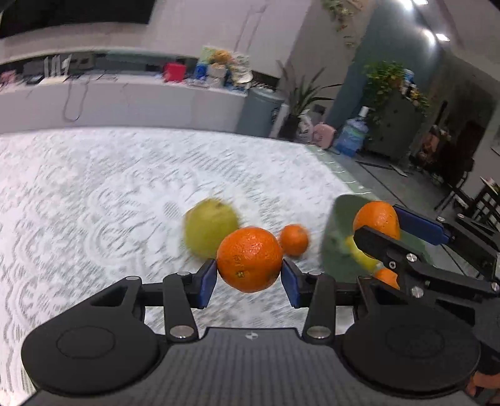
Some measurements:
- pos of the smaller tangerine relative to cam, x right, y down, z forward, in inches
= (2.2, 1.6, 11.7)
